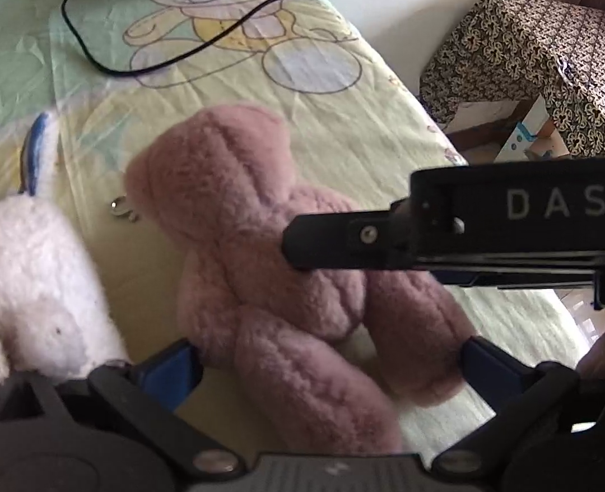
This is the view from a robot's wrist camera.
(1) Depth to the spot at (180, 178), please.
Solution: 14.3 centimetres
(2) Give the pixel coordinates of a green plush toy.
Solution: No green plush toy in view, so I can't say.
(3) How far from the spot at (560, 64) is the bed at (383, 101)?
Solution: 50.5 centimetres
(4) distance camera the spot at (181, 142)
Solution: 14.5 centimetres
